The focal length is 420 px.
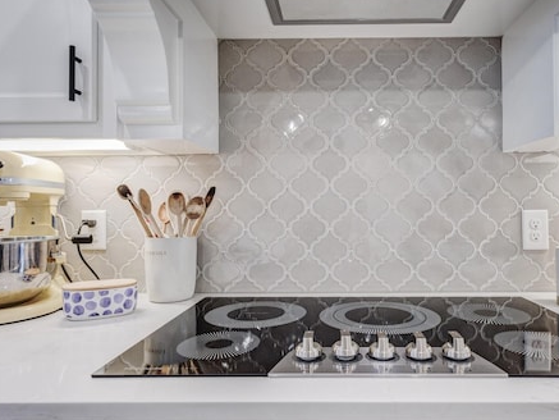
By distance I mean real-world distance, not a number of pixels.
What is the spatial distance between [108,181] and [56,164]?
5.6 inches

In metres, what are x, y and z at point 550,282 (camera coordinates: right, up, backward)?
(0.81, -0.22, -1.18)

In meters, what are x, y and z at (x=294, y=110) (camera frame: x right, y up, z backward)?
(0.05, 0.30, -1.28)

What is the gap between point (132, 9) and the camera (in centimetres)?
90

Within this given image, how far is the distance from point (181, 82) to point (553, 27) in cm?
87

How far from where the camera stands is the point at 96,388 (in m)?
0.67

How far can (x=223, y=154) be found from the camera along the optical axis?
1308 millimetres

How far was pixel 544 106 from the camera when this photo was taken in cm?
93

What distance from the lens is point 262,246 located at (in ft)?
4.26

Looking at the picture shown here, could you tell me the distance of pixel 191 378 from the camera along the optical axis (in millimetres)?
694

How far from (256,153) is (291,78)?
0.25 m

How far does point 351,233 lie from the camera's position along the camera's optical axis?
126 cm

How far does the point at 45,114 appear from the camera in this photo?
1023mm

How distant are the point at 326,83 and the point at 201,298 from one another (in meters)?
0.74

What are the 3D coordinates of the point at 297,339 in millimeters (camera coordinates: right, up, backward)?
(39, -262, -858)

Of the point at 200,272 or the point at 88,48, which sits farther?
the point at 200,272

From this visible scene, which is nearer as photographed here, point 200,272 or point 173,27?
point 173,27

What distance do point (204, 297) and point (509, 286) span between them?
0.91m

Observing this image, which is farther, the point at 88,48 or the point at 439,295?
the point at 439,295

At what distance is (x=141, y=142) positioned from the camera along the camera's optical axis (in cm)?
107

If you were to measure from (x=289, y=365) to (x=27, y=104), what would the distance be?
837 millimetres
